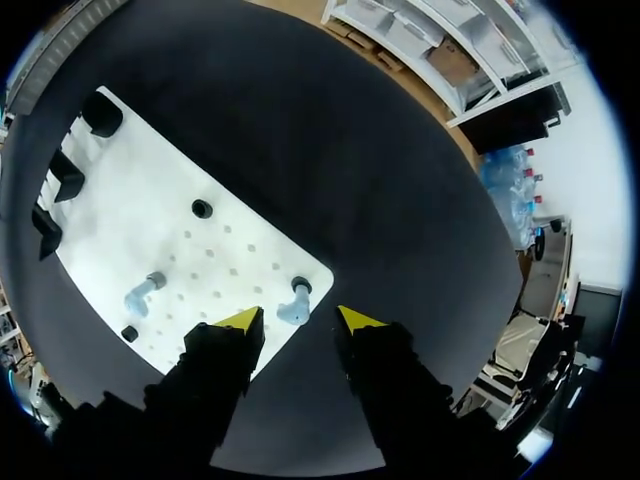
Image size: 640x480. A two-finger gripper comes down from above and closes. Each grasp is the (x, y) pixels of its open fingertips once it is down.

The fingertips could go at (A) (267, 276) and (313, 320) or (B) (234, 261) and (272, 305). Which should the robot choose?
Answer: A

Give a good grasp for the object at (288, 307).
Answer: [[276, 275], [312, 315]]

